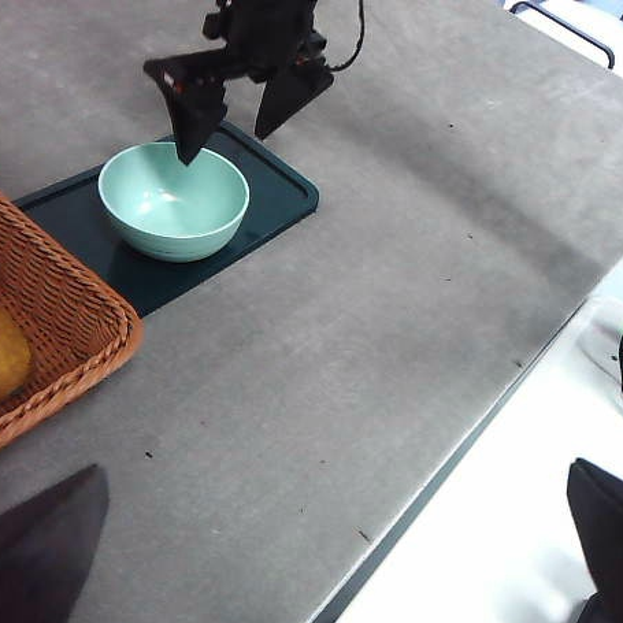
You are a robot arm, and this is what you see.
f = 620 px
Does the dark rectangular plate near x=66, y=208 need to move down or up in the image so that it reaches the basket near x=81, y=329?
down
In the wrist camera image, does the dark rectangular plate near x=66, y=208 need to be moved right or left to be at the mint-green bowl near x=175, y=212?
right
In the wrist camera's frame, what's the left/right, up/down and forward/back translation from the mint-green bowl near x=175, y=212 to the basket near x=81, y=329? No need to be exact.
left: 1 inch; down: 4 inches; back: 5 inches
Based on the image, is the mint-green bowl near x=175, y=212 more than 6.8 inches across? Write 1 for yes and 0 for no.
0
